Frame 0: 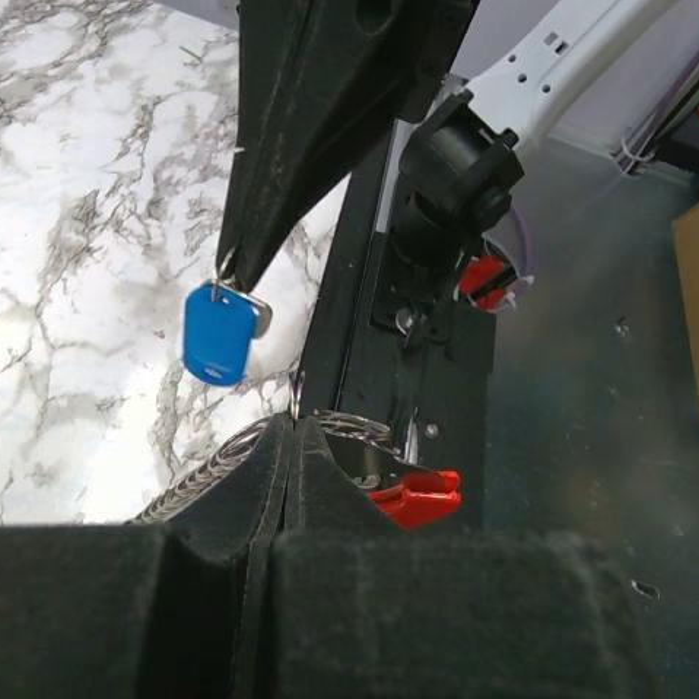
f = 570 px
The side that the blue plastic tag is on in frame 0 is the left.
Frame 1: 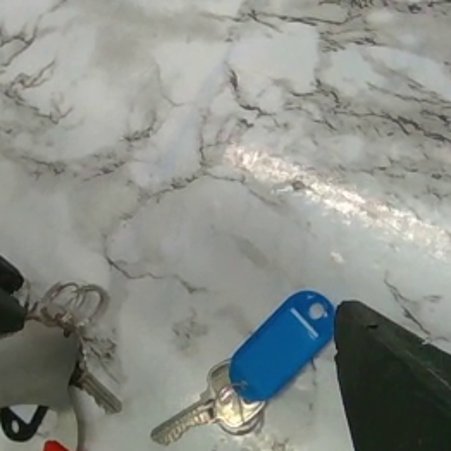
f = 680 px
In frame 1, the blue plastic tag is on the right.
